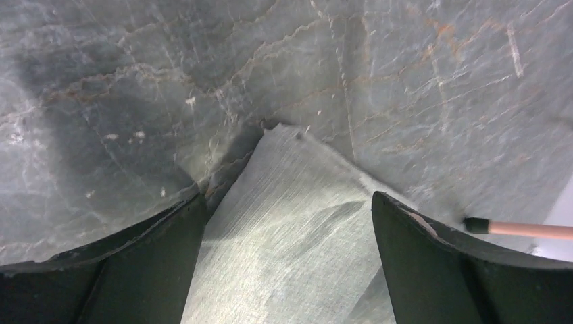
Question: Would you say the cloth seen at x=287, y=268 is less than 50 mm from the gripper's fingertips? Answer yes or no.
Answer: No.

